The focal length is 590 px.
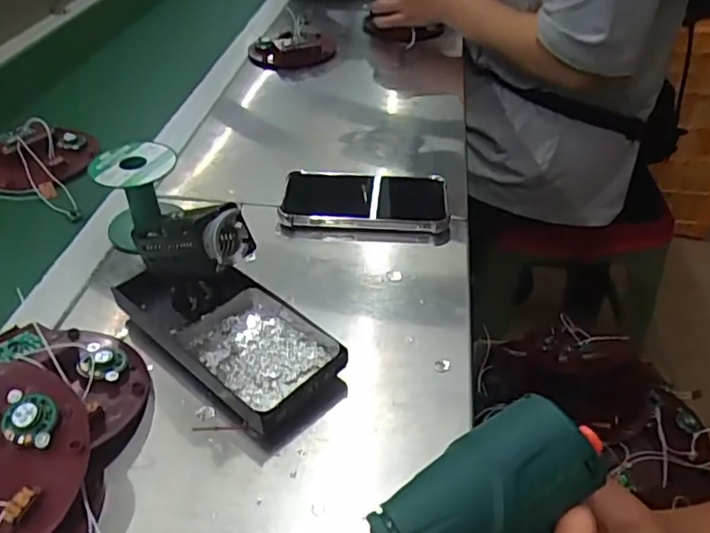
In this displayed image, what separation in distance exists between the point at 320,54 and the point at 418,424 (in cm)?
60.1

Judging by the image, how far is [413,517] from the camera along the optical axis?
21.7 cm

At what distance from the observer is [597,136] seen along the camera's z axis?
872 millimetres

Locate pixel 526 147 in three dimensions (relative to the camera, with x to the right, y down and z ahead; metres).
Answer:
(0.248, -0.173, 0.867)

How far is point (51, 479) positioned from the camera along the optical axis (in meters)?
0.307

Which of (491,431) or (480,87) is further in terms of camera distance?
(480,87)

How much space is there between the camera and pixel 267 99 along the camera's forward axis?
0.901 m

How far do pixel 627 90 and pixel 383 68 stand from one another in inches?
13.58

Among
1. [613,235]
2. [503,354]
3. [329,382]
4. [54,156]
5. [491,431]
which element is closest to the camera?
[491,431]

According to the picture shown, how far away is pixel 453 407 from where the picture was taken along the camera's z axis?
1.233 ft

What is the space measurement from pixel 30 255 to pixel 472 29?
0.634 meters

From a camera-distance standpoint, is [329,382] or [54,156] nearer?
[329,382]

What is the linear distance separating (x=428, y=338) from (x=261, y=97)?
59.1cm

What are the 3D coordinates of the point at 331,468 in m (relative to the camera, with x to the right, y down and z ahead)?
(-0.014, 0.117, 0.344)

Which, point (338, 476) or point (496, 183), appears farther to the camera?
point (496, 183)

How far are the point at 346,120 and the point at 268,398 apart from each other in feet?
2.339

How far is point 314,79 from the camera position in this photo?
84.8cm

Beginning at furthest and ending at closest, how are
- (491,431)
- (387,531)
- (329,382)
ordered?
(329,382) → (491,431) → (387,531)

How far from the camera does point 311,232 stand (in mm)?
525

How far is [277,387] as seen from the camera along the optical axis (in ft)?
1.234

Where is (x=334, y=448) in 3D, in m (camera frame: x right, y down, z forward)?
(-0.012, 0.109, 0.356)

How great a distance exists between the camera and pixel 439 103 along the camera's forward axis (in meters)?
0.954

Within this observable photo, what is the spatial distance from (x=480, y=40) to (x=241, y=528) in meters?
0.743
